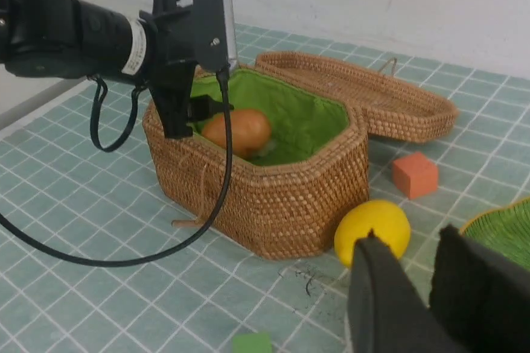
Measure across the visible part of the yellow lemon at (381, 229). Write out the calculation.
True span: about 7.5 cm
Edge pixels: (334, 238), (409, 224)
Span in pixels = sqrt((409 - 334)^2 + (238 - 224)^2) = 76 px
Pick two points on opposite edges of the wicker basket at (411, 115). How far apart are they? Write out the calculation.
True span: about 26.2 cm
Edge pixels: (257, 57), (449, 131)
Span in pixels = sqrt((449 - 257)^2 + (131 - 57)^2) = 206 px
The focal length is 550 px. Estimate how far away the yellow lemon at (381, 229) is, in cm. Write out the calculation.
Distance from the camera = focal length * true span / span in pixels = 550 * 7.5 / 76 = 54.3 cm
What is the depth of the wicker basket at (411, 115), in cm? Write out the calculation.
Distance from the camera = focal length * true span / span in pixels = 550 * 26.2 / 206 = 70.0 cm
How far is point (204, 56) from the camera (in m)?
0.450
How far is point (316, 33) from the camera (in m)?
1.032
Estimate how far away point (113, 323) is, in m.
0.587
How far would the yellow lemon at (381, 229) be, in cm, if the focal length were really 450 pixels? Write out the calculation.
Distance from the camera = focal length * true span / span in pixels = 450 * 7.5 / 76 = 44.4 cm
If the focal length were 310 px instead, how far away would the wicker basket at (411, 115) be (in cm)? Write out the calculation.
Distance from the camera = focal length * true span / span in pixels = 310 * 26.2 / 206 = 39.4 cm
